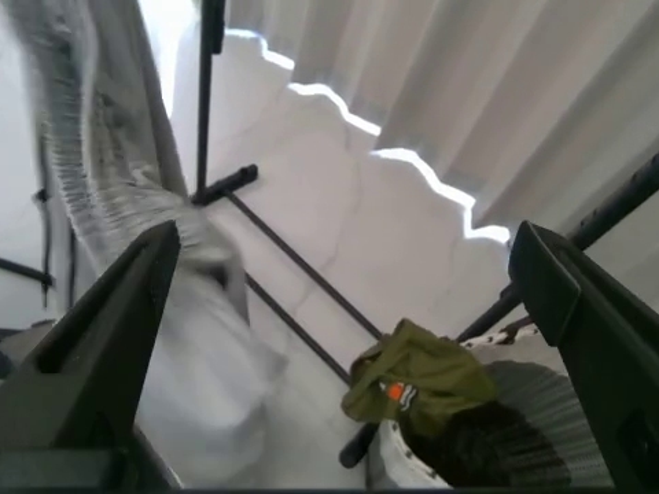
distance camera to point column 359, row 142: 60.0 inches
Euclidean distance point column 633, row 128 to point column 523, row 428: 28.0 inches
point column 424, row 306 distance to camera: 47.2 inches
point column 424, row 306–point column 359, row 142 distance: 24.9 inches
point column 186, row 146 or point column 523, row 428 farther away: Point column 186, row 146
